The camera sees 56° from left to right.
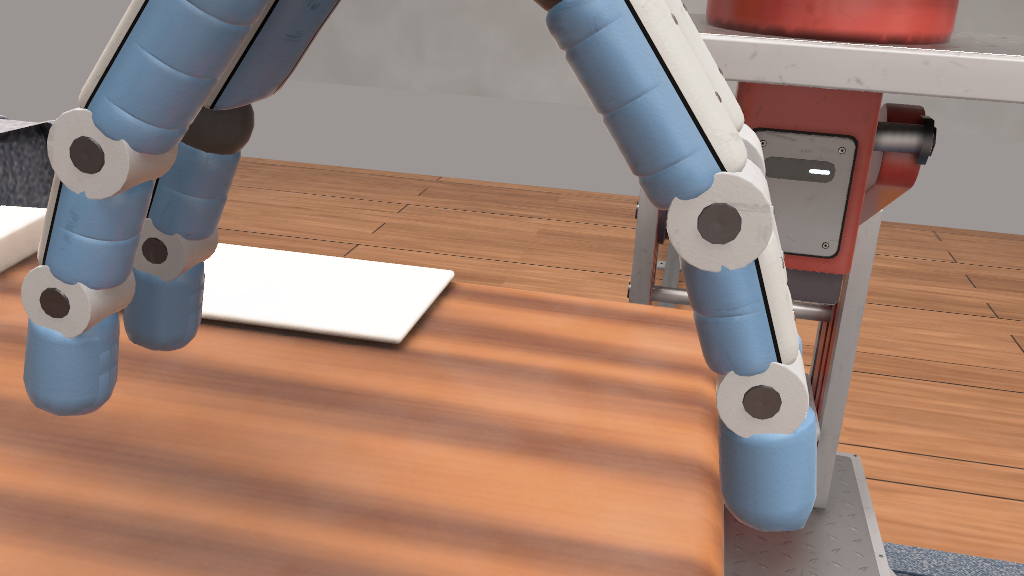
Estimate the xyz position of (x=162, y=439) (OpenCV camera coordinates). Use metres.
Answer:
(-0.131, 0.057, 0.357)

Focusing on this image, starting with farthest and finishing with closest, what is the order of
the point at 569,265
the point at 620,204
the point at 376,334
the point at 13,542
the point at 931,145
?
the point at 620,204
the point at 569,265
the point at 931,145
the point at 376,334
the point at 13,542

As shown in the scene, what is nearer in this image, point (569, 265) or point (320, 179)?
point (569, 265)

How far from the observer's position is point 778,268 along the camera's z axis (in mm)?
164

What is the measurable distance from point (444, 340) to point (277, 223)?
2.873 metres

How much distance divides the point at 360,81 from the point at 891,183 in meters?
5.697

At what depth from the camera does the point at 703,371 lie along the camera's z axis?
441mm

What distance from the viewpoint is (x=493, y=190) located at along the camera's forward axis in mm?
3790

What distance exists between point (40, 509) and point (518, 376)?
0.196 metres

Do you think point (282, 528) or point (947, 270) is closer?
point (282, 528)

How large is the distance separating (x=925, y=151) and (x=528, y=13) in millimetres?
5328

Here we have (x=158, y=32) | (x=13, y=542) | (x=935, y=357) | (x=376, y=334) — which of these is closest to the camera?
(x=158, y=32)

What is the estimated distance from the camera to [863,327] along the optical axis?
259.4cm

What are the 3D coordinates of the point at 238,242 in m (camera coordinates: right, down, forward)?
(-0.862, -0.143, 3.005)

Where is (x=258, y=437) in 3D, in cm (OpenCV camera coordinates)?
(-9.6, 5.7, 36.2)

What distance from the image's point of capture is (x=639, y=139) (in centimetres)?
15.8

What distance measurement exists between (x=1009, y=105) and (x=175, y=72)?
19.868ft

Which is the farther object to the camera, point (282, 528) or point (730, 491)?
point (282, 528)

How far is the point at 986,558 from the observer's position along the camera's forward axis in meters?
1.575

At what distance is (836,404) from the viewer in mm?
1162

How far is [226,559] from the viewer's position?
0.957 feet

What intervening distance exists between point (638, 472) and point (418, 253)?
8.760ft

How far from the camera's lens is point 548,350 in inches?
17.84
